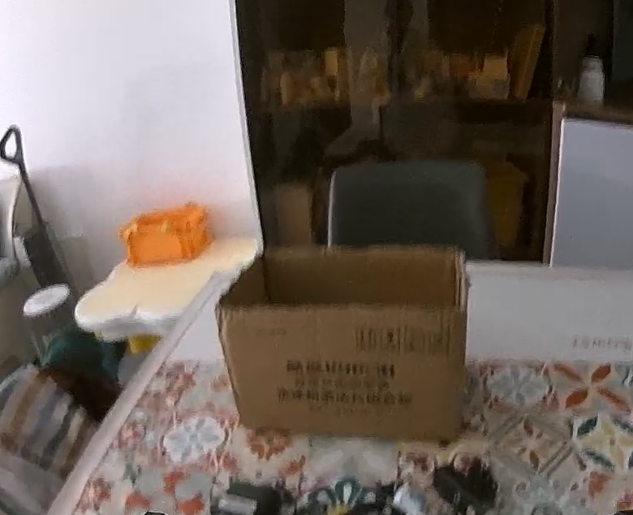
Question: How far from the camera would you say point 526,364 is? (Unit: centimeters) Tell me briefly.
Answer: It's 57 cm away.

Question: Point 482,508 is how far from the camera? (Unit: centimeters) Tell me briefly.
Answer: The depth is 35 cm.

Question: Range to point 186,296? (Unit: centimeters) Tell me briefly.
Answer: About 147 cm from the camera.

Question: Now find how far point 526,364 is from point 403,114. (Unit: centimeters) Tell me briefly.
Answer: They're about 98 cm apart.

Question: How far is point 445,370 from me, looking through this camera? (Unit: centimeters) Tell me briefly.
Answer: Close to 42 cm.

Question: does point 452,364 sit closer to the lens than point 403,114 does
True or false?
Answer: True.

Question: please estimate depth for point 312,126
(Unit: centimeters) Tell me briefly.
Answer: Roughly 144 cm from the viewpoint.

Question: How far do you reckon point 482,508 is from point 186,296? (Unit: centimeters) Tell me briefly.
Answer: ~124 cm

